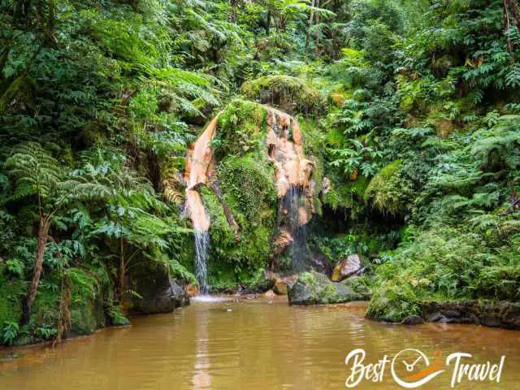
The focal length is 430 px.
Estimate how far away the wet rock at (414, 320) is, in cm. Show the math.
Opposite edges: (401, 321), (424, 321)
True size: about 32.3 cm
Size in the image = 424 - 401 = 23 px
Distance from the camera = focal length * true size / size in the image = 430 * 32.3 / 23 = 603.9 cm
